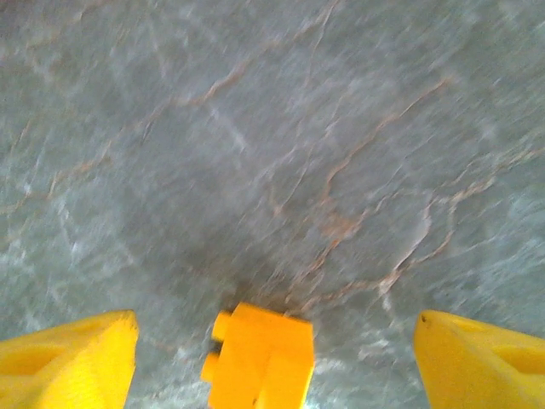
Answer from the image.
Euclidean distance the spot at pixel (516,89) to the spot at pixel (140,334) (m)	0.168
the spot at pixel (140,334) camera depth (m)	0.130
the yellow lego at pixel (262,362) depth estimate (m)	0.097
camera depth of the spot at pixel (14,162) (m)	0.134
